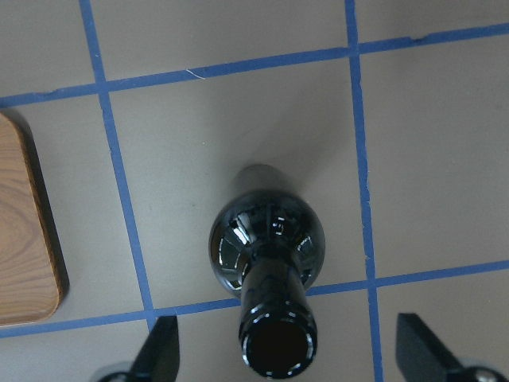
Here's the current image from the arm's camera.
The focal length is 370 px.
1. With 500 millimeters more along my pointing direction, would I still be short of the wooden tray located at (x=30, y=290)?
No.
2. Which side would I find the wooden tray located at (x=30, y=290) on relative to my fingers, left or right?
Left.
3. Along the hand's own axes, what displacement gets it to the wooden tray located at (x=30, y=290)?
Left: 255 millimeters, down: 72 millimeters and forward: 222 millimeters.
